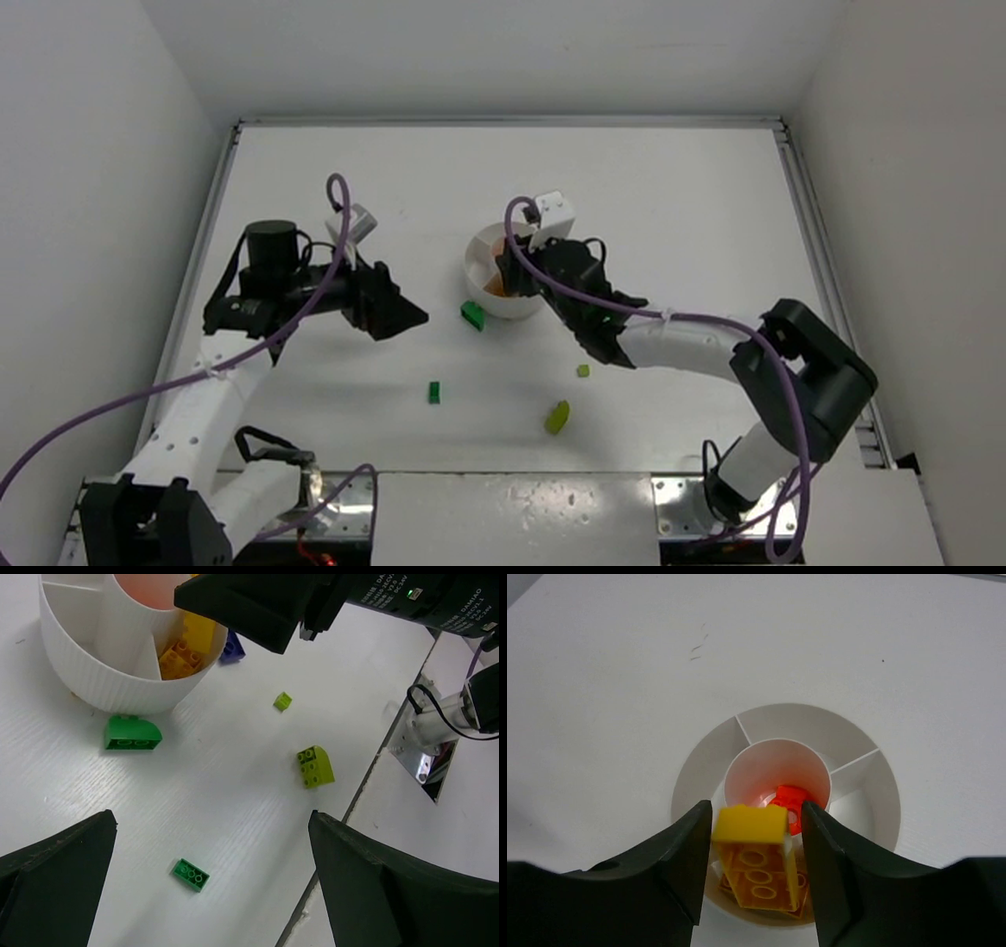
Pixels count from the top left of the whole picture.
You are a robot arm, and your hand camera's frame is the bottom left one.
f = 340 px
Input: Not the length, the width: how wide is the lime brick seen at column 315, row 765?
Output: Around 1.5 inches
Input: Tell me how far into the scene the small green brick seen at column 191, row 874 sits, measured from the camera.
Output: Around 12.6 inches
Input: Give me the longest visible dimension of the green sloped brick seen at column 132, row 733.
Output: Around 1.9 inches
Input: Work out how far the lime brick seen at column 315, row 765 is from the camera's viewpoint.
Output: Around 15.7 inches
Input: Tell me how far into the scene the green sloped brick seen at column 132, row 733 sits, measured from the camera.
Output: Around 11.9 inches
